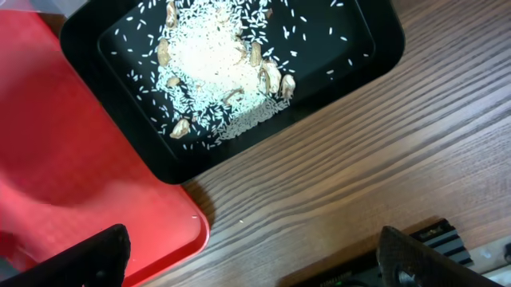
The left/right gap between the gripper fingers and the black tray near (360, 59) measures 4 inches to the right.
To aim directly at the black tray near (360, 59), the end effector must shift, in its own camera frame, up.
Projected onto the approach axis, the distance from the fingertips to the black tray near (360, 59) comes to 8 inches.
